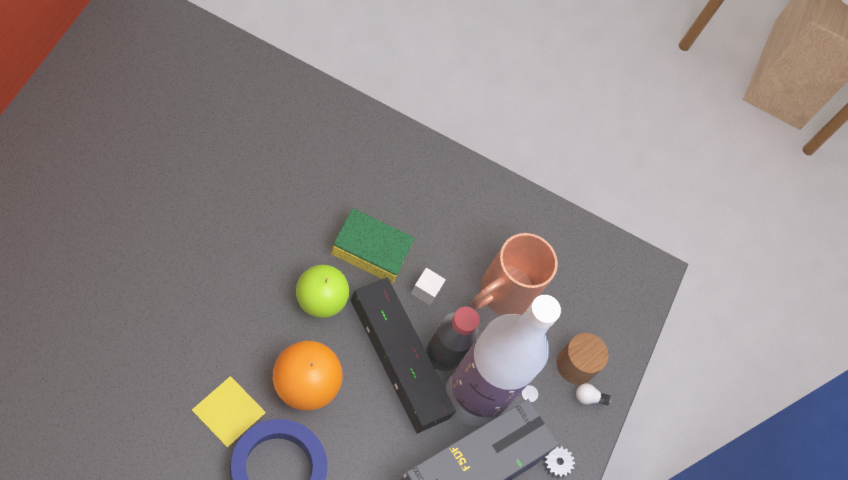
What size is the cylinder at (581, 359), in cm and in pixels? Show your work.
Real span ≈ 6.6 cm
Edge pixels: (563, 377), (601, 340)
Span in the image = sqrt((601 - 563)^2 + (377 - 340)^2) = 53 px
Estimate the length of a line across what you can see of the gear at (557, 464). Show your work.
Real span ≈ 4.0 cm
Edge pixels: (547, 473), (571, 453)
Span in the image = sqrt((571 - 547)^2 + (473 - 453)^2) = 31 px
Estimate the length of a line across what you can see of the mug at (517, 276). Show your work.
Real span ≈ 11.1 cm
Edge pixels: (495, 311), (542, 239)
Span in the image = sqrt((542 - 495)^2 + (311 - 239)^2) = 86 px
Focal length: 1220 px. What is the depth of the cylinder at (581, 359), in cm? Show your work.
Distance = focal length * real span / span in the image = 1220 * 6.6 / 53 = 151.9 cm
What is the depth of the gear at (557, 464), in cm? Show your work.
Distance = focal length * real span / span in the image = 1220 * 4.0 / 31 = 157.4 cm
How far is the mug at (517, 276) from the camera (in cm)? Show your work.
Distance = focal length * real span / span in the image = 1220 * 11.1 / 86 = 157.5 cm
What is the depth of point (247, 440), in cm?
139.3
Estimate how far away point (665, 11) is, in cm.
294.1
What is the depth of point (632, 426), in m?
2.48
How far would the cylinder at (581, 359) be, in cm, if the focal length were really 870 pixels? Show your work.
Distance = focal length * real span / span in the image = 870 * 6.6 / 53 = 108.3 cm
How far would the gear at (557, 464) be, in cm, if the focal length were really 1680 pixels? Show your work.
Distance = focal length * real span / span in the image = 1680 * 4.0 / 31 = 216.8 cm
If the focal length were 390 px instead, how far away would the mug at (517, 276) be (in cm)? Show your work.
Distance = focal length * real span / span in the image = 390 * 11.1 / 86 = 50.3 cm
